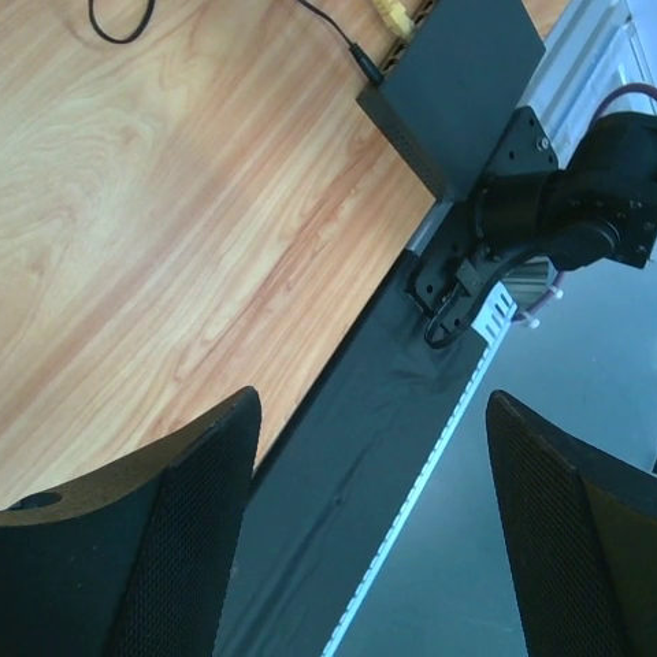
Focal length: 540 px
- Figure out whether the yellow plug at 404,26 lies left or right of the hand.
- Right.
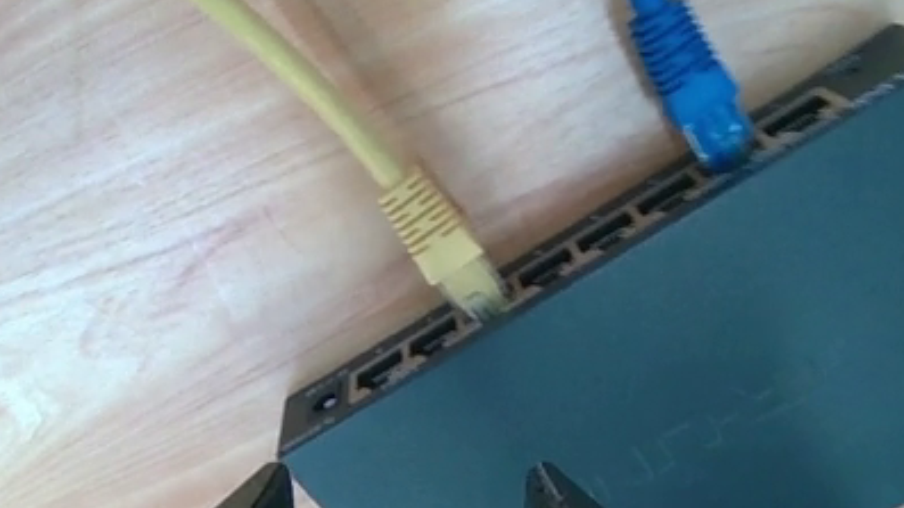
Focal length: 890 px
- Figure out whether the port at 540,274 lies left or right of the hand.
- Right.
